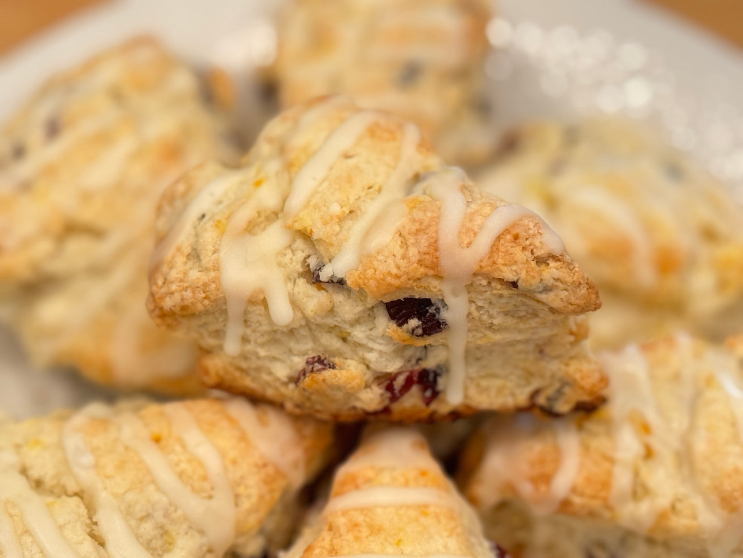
### Distance of the triangular scone near (368, 276) from the lens? (Unit: centimeters) Number only.
17.7

### So how far away from us is the dried cranberry near (417, 315) in this picture? (Unit: centimeters) Number only.
18.2

### Quick check: how far is the triangular scone near (368, 276) from the dried cranberry near (417, 315)? (Unit: centimeters) Number only.
1.2

